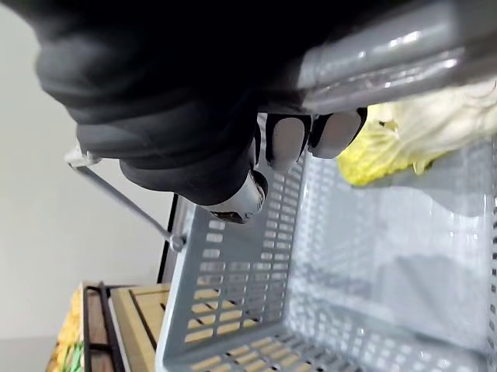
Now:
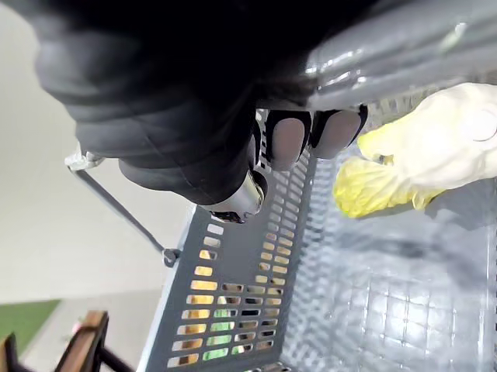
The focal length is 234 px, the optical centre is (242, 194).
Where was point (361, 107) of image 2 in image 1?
on the gripper
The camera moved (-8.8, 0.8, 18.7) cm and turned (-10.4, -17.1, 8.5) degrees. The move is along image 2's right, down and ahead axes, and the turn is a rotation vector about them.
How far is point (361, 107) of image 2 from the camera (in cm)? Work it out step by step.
In image 1: it moves with the camera, so can't triangulate
Depth ≈ 8.6 cm
